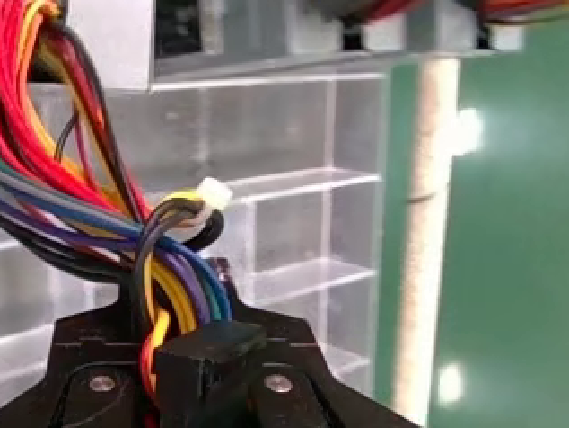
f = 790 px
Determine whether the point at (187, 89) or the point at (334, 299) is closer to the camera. point at (187, 89)
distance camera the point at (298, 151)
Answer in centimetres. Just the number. 57.5
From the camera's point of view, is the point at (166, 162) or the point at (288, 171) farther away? point at (288, 171)
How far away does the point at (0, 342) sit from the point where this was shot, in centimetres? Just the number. 42.5
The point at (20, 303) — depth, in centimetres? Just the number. 43.1
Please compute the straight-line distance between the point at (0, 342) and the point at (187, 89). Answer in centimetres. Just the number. 19.1
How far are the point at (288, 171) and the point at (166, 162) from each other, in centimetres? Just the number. 11.1
